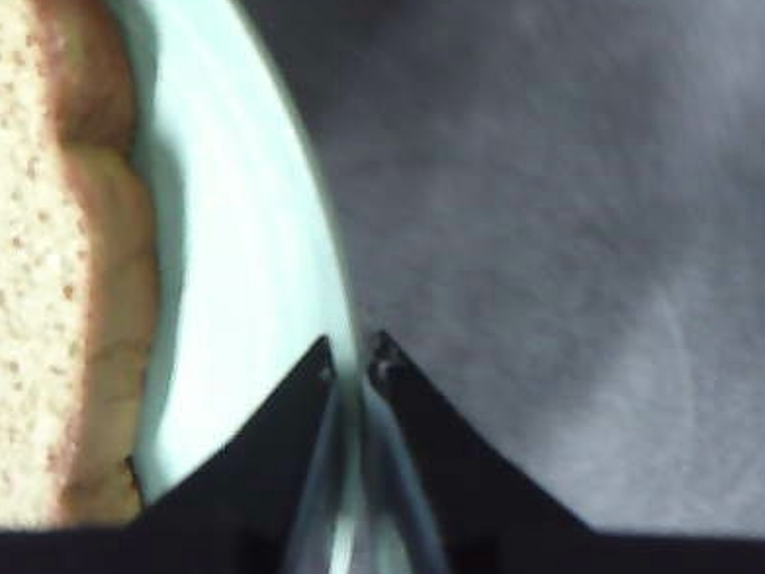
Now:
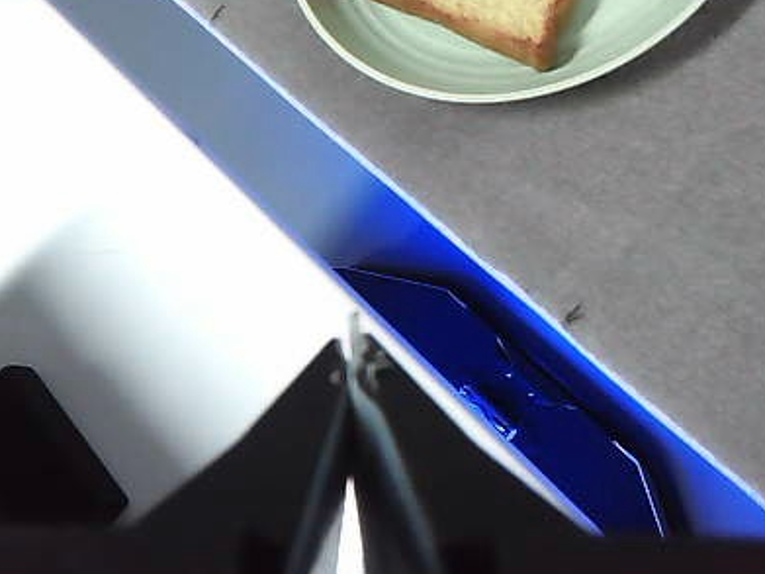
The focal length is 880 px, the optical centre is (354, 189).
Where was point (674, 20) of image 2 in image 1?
hidden
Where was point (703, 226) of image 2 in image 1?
out of view
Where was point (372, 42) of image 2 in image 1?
hidden
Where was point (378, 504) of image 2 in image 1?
on the gripper
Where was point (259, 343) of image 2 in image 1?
out of view
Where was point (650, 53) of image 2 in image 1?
hidden
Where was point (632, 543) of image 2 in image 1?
on the gripper
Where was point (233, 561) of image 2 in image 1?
on the gripper
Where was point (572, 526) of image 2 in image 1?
on the gripper
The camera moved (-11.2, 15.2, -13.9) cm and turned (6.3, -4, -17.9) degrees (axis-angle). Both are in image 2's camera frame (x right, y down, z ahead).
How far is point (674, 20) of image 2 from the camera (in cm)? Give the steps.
In image 1: hidden, so can't triangulate
Estimated depth: about 32.1 cm
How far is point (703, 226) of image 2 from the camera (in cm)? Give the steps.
In image 1: out of view, so can't triangulate
Estimated depth: about 31.6 cm
